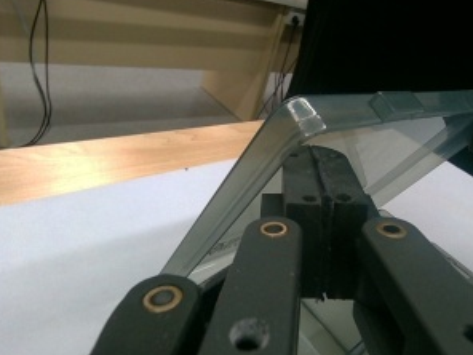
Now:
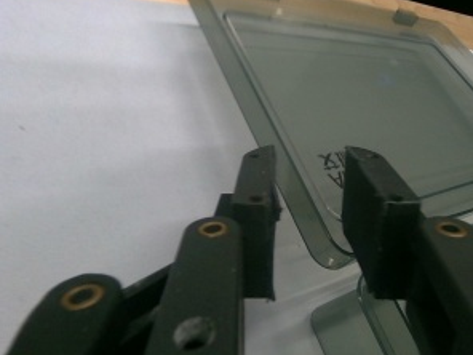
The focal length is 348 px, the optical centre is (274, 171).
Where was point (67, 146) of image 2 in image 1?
[0, 304]
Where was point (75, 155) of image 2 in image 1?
[6, 308]
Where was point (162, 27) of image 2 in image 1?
[62, 210]
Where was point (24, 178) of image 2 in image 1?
out of view
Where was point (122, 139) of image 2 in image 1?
[37, 290]
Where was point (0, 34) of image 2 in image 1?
out of view
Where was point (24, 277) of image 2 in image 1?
out of view
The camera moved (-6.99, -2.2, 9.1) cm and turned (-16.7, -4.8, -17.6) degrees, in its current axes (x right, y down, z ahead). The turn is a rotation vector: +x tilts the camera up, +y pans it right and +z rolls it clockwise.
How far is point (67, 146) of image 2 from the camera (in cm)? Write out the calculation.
Match in image 1: (0, 304)
Lens distortion: small
With the camera's turn undone = (0, 304) rotated by (16.7, 4.8, 17.6) degrees = (42, 119)
Shift in y = 119 - 146 = -27 px
Pixels from centre = 119 - 171 = -52 px
Depth = (focal length * move down - pixels from centre * move ahead) / shift = (348 * (-2.2) - (-52) * 9.1) / (-27) = (-765.6 - (-473.2)) / (-27) = -292.4 / (-27) = 10.8 cm
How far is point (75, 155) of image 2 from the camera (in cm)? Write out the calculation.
Match in image 1: (6, 308)
Lens distortion: small
With the camera's turn undone = (6, 308) rotated by (16.7, 4.8, 17.6) degrees = (46, 124)
Shift in y = 124 - 155 = -31 px
Pixels from centre = 124 - 171 = -47 px
Depth = (focal length * move down - pixels from centre * move ahead) / shift = (348 * (-2.2) - (-47) * 9.1) / (-31) = (-765.6 - (-427.7)) / (-31) = -337.9 / (-31) = 10.9 cm
